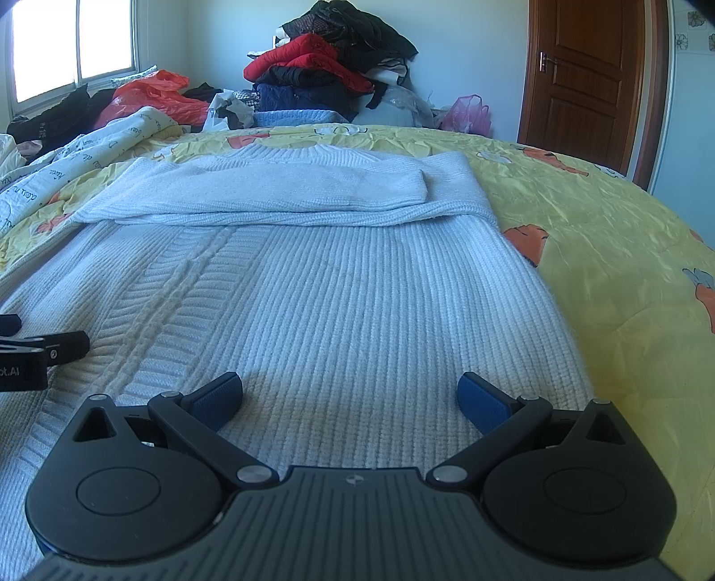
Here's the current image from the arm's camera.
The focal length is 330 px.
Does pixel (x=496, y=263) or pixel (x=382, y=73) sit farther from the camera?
Pixel (x=382, y=73)
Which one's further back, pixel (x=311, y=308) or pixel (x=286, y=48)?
Pixel (x=286, y=48)
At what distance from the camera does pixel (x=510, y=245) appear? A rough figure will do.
21 centimeters
